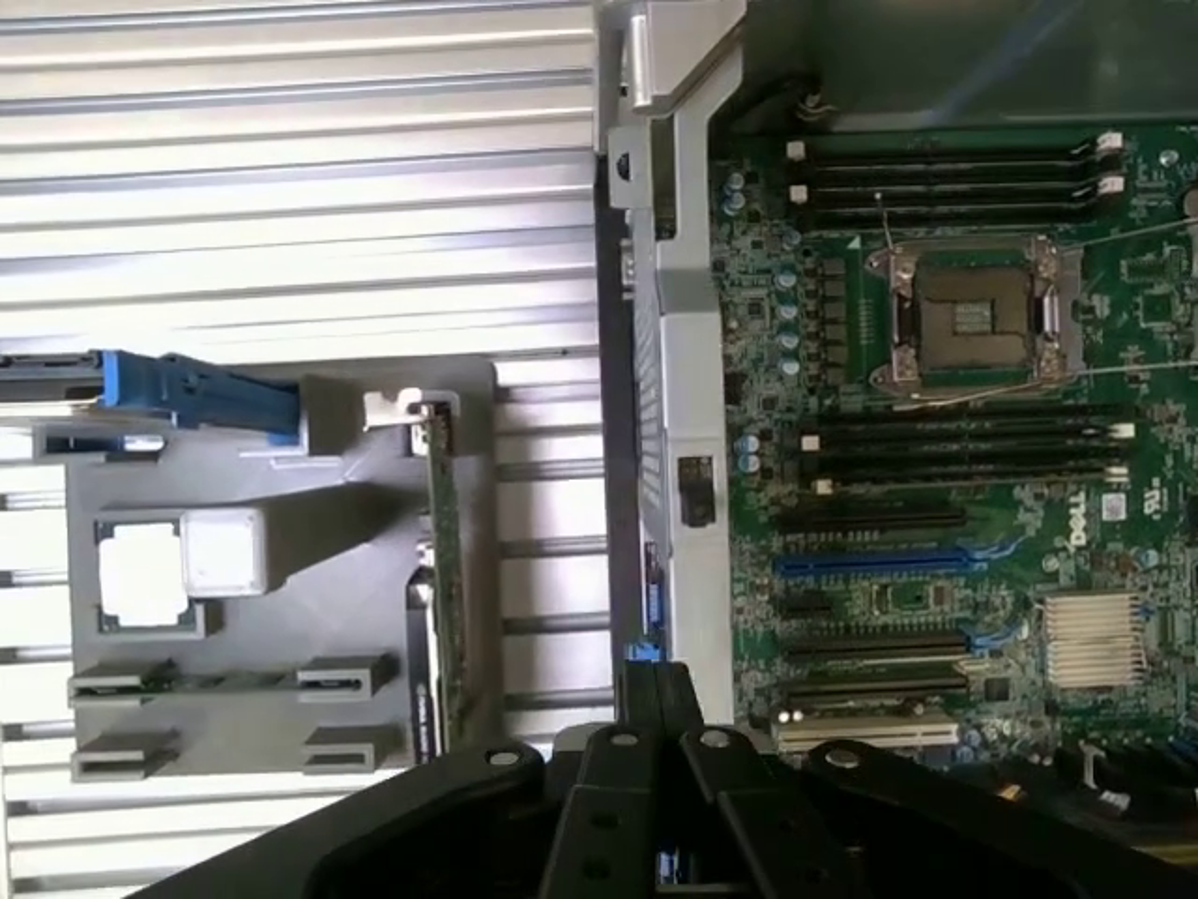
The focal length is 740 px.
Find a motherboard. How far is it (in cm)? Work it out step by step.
Pixel: (959, 309)
Endpoints: (952, 131), (972, 760)
Size in pixels = √((972 - 952)² + (760 - 131)²) = 629 px
True size ≈ 30.4 cm
Distance = focal length × true size / size in pixels = 740 × 30.4 / 629 = 35.8 cm
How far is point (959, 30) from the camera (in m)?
0.268
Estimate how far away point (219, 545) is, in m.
0.232
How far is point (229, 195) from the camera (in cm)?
37.6
